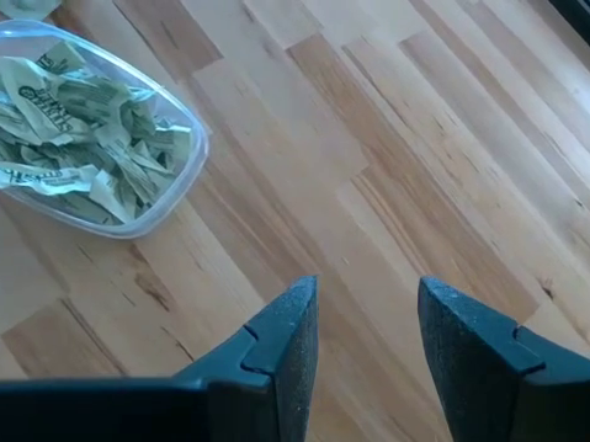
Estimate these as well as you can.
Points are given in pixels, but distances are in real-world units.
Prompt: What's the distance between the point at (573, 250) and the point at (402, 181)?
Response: roughly 15.7 centimetres

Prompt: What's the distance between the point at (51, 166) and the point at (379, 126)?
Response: roughly 22.7 centimetres

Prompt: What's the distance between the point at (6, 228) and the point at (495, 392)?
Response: roughly 29.5 centimetres

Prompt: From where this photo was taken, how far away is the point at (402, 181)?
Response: roughly 30.9 centimetres

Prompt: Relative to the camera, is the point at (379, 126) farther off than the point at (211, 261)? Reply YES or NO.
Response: YES

